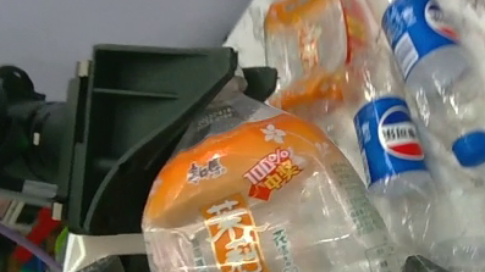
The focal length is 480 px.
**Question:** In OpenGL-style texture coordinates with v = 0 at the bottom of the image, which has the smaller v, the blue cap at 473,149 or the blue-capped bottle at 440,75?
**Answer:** the blue cap

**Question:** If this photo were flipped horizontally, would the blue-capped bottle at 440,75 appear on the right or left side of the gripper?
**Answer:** left

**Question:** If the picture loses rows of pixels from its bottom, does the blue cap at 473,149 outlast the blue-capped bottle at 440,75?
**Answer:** no

